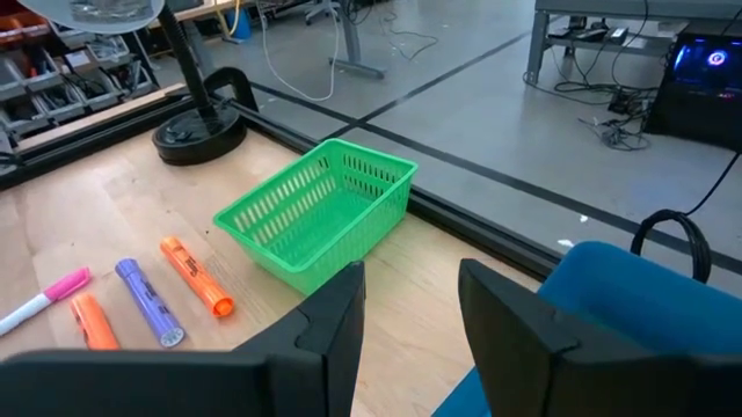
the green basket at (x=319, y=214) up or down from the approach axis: down
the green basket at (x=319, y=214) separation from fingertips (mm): 287
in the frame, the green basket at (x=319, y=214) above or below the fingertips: above
